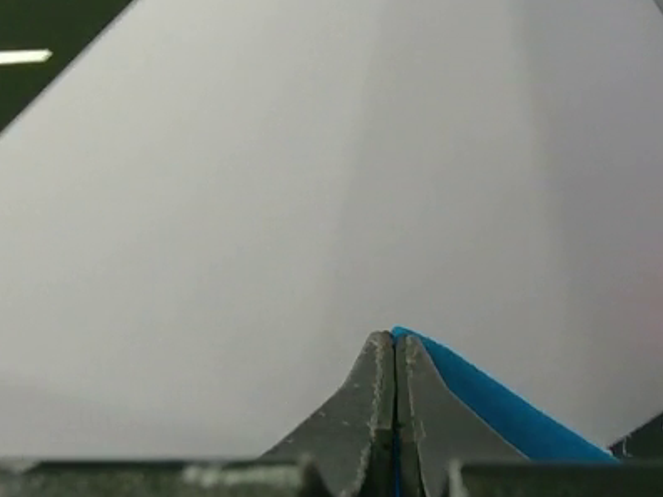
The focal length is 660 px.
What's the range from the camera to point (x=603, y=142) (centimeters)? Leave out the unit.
83.4
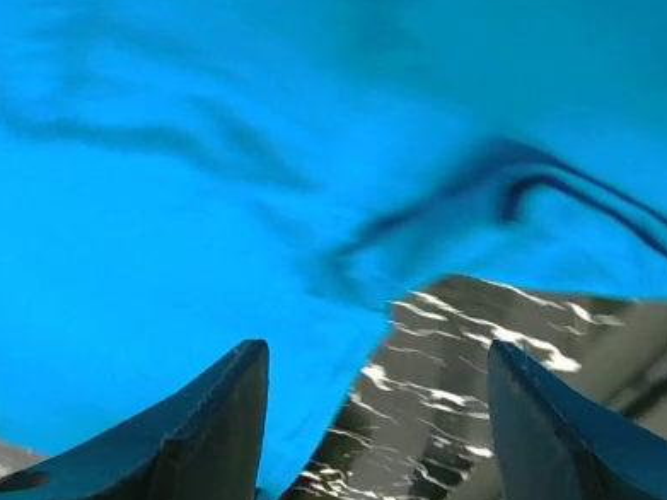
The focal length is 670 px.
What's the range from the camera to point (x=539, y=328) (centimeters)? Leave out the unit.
27.3
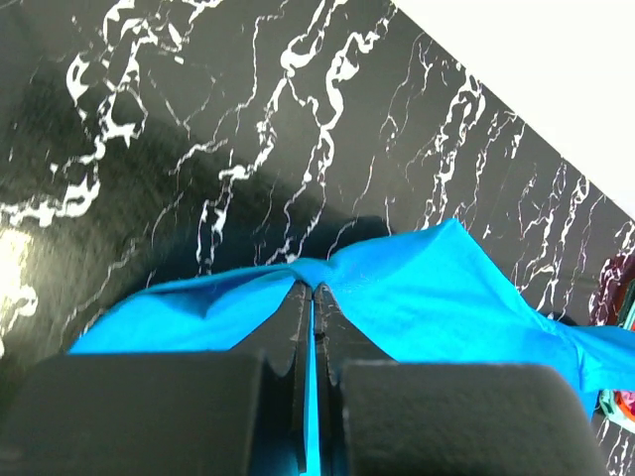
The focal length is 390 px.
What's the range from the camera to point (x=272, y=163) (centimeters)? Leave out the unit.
30.2
